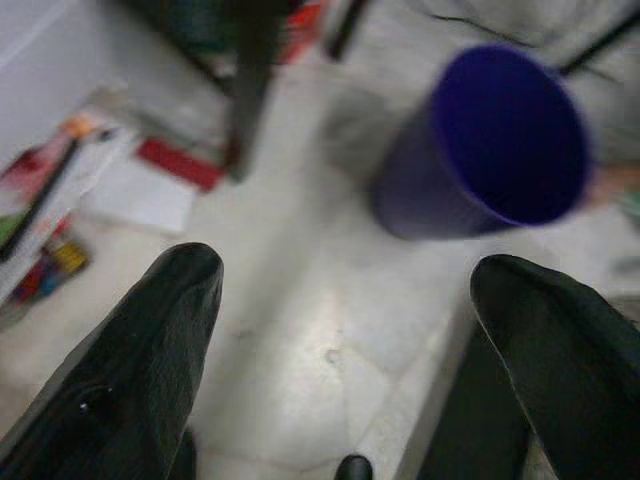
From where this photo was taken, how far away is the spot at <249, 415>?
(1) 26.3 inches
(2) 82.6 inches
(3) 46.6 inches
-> (1)
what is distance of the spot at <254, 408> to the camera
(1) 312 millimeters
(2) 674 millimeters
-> (2)
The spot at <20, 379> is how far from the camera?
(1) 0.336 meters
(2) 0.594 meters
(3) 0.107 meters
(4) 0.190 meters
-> (2)
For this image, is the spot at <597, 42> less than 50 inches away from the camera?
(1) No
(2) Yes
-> (2)
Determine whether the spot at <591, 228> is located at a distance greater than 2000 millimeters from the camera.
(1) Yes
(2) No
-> (2)
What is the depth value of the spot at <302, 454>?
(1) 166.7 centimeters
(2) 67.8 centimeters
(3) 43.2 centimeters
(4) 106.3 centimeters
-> (2)
